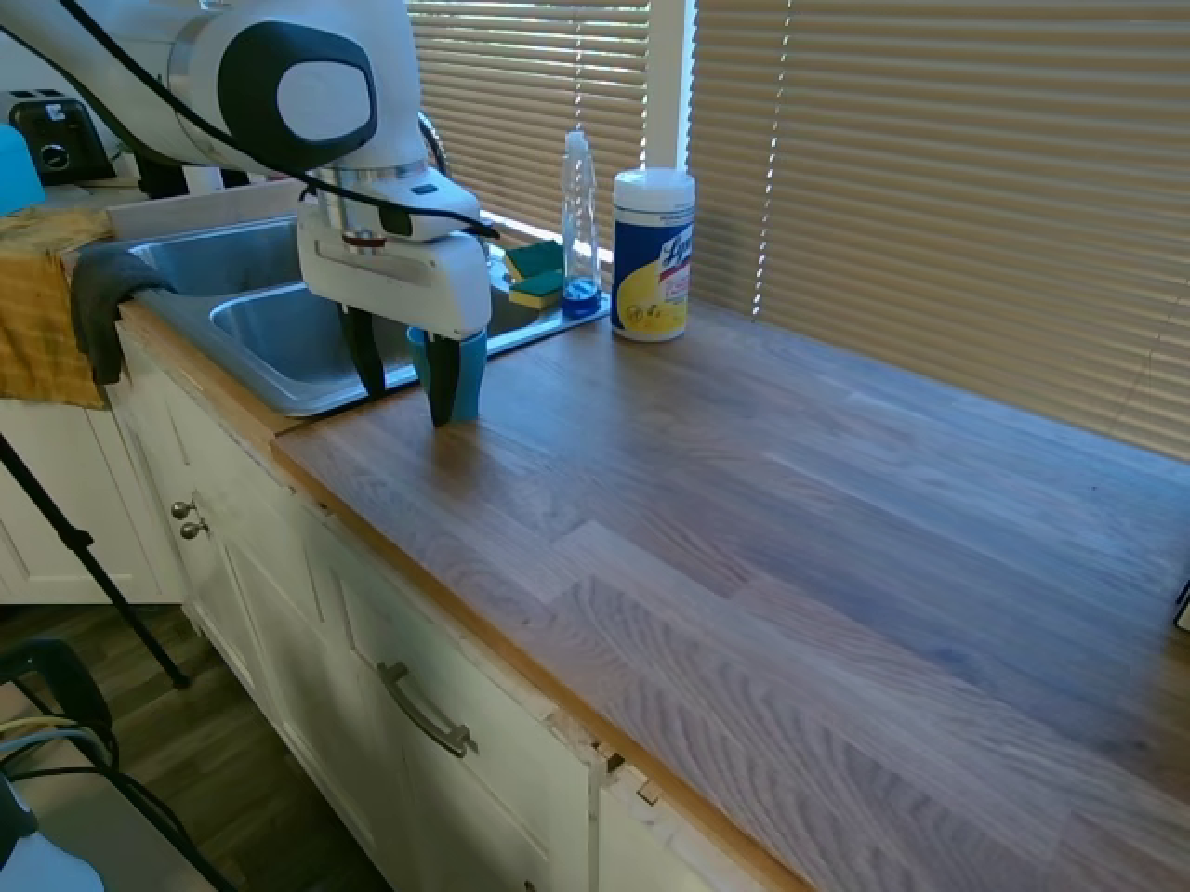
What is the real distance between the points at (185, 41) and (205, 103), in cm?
4.0
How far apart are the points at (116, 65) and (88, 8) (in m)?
0.031
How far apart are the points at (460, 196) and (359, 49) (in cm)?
11.9
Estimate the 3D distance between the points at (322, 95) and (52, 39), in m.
0.154
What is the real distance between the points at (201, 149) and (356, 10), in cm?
13.4
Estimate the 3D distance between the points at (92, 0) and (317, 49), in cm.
13.9
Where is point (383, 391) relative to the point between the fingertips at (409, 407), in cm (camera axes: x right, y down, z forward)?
-3.0, -1.7, 2.1
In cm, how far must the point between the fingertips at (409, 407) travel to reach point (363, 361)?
5.9
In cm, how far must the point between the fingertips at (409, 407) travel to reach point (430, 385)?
6.2
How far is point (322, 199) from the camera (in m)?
0.552
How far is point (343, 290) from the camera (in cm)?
62.8
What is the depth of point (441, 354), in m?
0.605
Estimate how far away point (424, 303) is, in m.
0.573
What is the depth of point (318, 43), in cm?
44.0
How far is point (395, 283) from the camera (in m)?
0.584
